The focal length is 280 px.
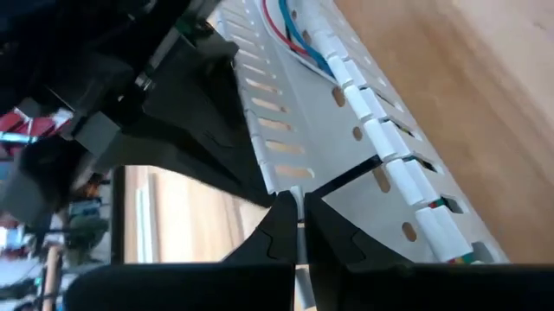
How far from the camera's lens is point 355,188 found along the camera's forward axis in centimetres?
13.1

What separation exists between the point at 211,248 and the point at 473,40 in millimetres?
220

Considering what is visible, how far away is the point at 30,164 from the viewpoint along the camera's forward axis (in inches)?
4.76

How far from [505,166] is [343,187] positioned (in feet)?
0.21

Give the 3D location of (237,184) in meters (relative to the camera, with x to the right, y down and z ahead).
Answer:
(-0.019, 0.012, 0.128)

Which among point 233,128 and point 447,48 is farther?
point 233,128

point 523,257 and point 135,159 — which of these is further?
point 135,159

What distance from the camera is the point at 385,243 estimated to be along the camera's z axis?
11.6 centimetres

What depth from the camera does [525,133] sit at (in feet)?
0.28

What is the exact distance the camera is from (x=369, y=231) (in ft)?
0.40

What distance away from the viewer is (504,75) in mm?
92

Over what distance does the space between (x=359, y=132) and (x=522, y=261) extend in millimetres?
77

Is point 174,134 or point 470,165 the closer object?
point 470,165

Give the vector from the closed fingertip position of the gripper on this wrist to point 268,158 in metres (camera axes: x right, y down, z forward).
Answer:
(-0.015, -0.019, 0.015)

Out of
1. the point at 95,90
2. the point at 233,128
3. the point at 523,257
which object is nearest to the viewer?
the point at 523,257

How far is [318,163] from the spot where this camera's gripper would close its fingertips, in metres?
0.04

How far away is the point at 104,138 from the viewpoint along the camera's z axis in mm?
110

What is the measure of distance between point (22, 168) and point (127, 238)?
1.282ft

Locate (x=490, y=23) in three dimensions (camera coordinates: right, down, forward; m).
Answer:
(0.073, -0.047, 0.096)

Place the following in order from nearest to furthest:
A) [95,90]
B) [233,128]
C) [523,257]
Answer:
[523,257] → [95,90] → [233,128]

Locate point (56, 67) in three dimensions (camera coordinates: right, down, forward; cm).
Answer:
(-8.2, -3.4, 10.3)

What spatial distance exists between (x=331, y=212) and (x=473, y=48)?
0.08 m

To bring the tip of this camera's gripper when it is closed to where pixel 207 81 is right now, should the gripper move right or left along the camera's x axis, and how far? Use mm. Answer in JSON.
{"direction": "left", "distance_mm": 43}

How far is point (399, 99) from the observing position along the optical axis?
11.7 centimetres

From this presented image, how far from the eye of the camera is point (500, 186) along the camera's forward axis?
9.0 centimetres

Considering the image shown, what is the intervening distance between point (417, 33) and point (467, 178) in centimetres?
6.3

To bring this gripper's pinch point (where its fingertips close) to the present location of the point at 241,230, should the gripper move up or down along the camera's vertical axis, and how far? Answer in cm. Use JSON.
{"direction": "down", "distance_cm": 3.3}
